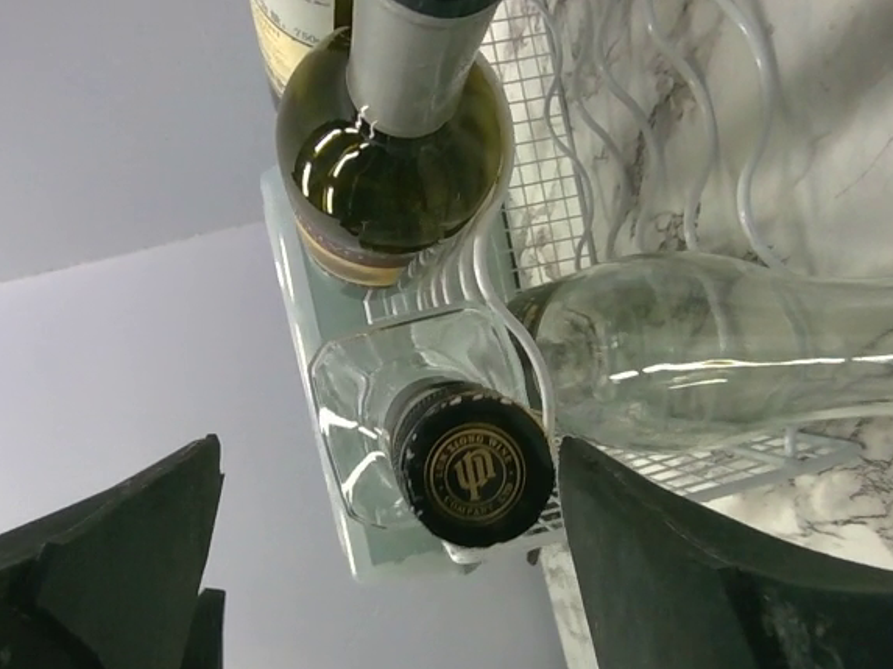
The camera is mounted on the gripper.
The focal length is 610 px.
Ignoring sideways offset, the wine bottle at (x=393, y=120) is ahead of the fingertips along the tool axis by 2.4 inches.
